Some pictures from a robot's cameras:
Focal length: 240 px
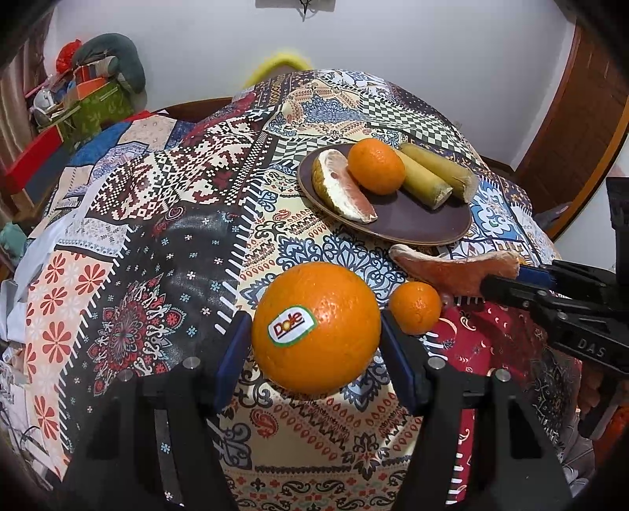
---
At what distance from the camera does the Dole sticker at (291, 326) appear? 91 millimetres
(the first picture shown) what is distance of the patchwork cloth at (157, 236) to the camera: 172 millimetres
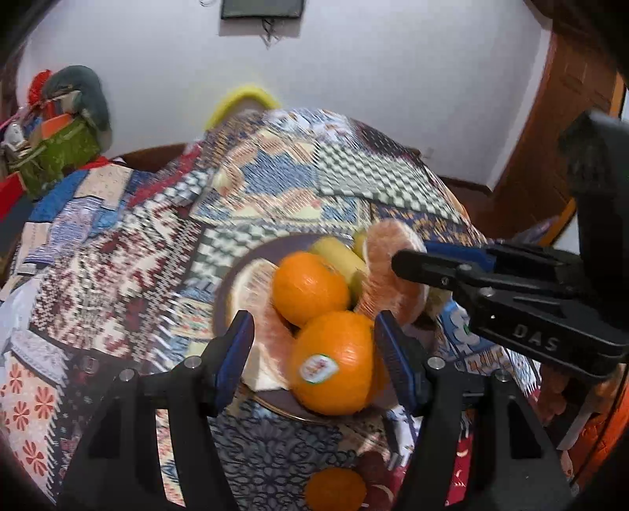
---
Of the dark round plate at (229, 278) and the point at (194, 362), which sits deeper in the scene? the dark round plate at (229, 278)
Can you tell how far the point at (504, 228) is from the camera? 1591 millimetres
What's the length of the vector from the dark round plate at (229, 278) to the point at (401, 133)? 1586 millimetres
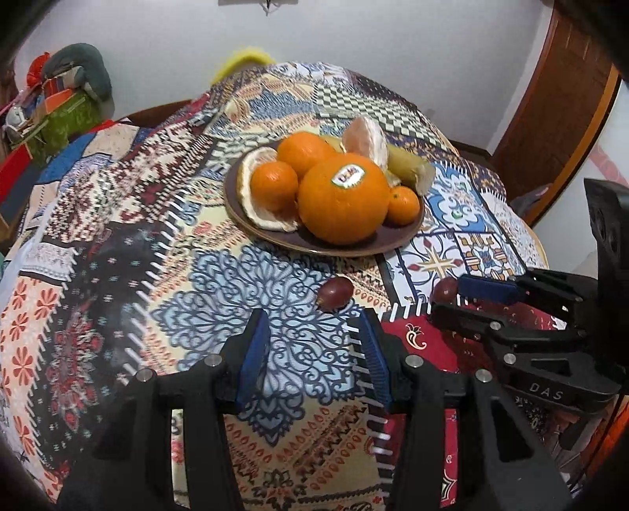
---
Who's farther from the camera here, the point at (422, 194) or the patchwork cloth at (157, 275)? the point at (422, 194)
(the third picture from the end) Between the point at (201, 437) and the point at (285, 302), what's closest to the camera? the point at (201, 437)
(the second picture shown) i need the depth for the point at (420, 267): 125 millimetres
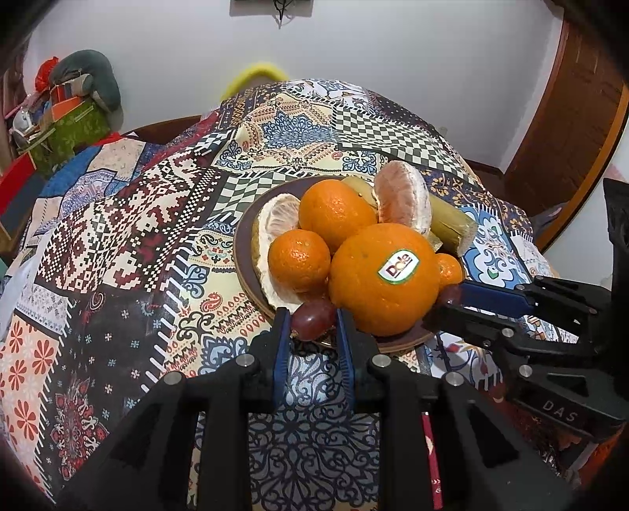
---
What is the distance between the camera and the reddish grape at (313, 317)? 120 millimetres
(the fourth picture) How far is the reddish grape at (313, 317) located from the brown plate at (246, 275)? 60 millimetres
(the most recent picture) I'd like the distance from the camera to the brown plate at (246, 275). 156 millimetres
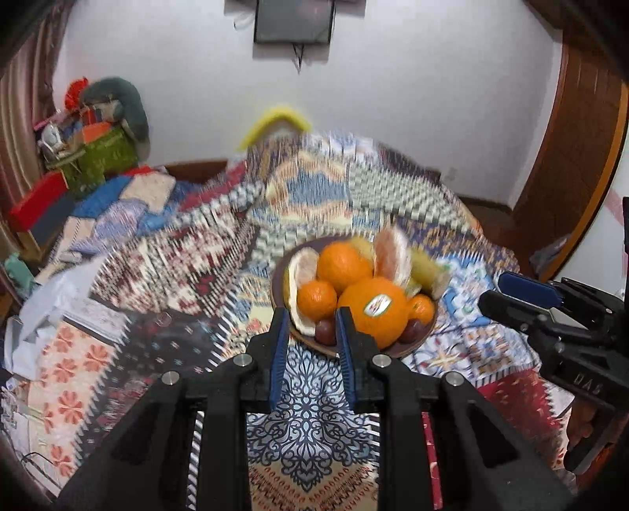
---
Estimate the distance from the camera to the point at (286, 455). 136 millimetres
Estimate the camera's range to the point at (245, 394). 66 millimetres
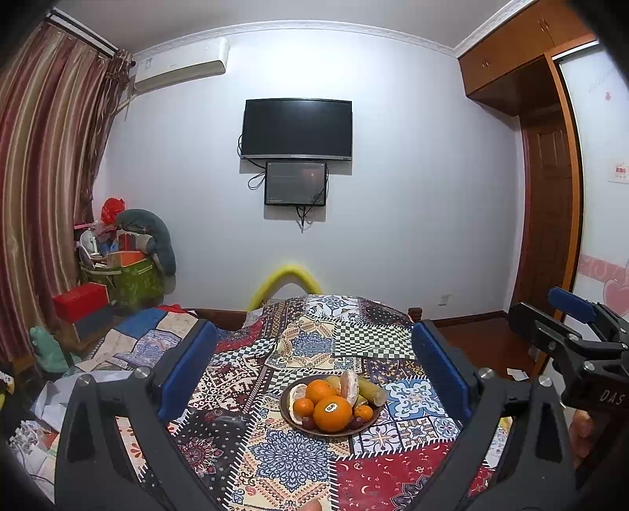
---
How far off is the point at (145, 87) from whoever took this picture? 1278 millimetres
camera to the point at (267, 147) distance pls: 1442 millimetres
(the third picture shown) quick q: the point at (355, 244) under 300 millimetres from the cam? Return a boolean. true
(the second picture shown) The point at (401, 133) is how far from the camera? 1396 millimetres
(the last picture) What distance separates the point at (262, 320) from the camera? 817 millimetres
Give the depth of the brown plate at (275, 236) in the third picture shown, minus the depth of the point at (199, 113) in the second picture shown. -892 millimetres
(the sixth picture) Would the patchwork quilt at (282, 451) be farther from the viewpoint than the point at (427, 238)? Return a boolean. false
